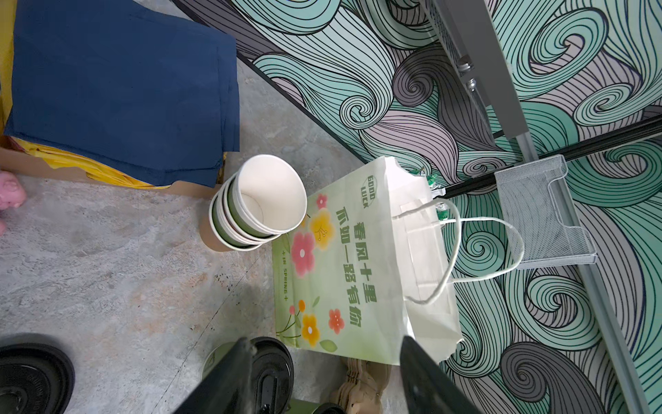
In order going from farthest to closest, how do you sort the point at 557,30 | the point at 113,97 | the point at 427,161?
the point at 427,161 → the point at 557,30 → the point at 113,97

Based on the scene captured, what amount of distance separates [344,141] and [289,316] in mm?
529

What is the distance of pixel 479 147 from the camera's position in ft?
2.335

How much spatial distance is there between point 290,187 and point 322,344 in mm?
202

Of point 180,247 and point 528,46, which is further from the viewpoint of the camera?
point 528,46

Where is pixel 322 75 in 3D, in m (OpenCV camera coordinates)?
(-0.008, -0.316, 0.568)

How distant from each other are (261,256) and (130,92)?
284 millimetres

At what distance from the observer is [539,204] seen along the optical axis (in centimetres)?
63.2

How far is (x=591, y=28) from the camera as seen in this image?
0.432 m

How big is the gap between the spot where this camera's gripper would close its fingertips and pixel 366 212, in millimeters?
197

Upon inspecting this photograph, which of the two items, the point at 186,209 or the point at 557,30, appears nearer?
the point at 186,209

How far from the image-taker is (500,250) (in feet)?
2.368

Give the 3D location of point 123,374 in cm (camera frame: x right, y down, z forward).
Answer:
(-22.8, 16.9, 26.0)

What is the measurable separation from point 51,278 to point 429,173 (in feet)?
3.019

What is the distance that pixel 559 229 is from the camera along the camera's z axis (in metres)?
0.589

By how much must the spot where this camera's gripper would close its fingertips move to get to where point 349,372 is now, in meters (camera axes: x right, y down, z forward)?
(0.045, 0.229, 0.342)

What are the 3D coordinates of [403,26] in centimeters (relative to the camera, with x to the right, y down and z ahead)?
(15.7, -35.3, 46.8)

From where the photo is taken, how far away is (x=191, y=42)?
348mm

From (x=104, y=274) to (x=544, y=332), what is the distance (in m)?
0.911

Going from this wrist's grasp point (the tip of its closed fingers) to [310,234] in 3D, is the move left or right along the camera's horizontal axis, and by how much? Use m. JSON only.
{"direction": "left", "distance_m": 0.024}

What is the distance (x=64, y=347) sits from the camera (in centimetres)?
23.7

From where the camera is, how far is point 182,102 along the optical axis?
12.98 inches

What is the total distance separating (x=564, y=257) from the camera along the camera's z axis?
53.9 cm

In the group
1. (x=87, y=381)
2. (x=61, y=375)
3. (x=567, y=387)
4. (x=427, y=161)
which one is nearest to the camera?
(x=61, y=375)

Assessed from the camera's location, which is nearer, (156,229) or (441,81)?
(156,229)

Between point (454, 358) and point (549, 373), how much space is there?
8.57 inches

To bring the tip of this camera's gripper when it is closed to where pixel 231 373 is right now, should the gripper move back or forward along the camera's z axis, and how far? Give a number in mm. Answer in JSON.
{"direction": "back", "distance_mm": 23}
